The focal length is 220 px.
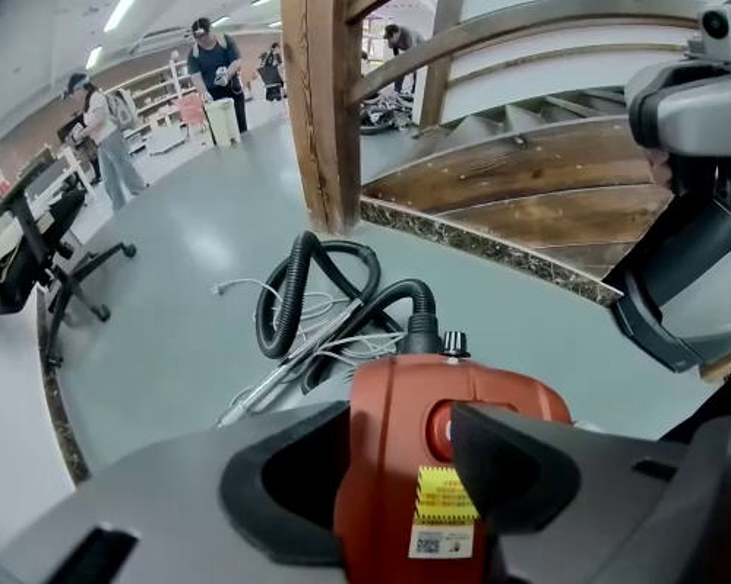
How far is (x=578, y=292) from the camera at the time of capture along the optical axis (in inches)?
24.52

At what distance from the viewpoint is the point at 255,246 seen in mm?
832

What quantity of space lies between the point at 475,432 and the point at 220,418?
623mm

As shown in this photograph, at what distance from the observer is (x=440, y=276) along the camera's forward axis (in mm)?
713

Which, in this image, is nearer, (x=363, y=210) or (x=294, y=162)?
(x=363, y=210)

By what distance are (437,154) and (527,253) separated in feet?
1.509

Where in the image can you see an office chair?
(10,292)

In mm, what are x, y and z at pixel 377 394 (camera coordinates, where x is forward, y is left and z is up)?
(116, -6, -58)

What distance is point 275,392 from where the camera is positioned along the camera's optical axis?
0.511 meters

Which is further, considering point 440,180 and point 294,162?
point 294,162

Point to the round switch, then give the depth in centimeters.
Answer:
[440,429], 10.9 centimeters

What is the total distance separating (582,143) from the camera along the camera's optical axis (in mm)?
338

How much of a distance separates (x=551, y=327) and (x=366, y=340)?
1.982ft

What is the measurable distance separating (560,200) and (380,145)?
4.721ft

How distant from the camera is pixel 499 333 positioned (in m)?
0.569

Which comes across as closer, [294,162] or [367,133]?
[294,162]

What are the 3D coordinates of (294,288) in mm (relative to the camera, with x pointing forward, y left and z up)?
(370, 119, 6)

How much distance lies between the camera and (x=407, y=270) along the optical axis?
734 millimetres

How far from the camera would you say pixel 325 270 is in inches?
23.60
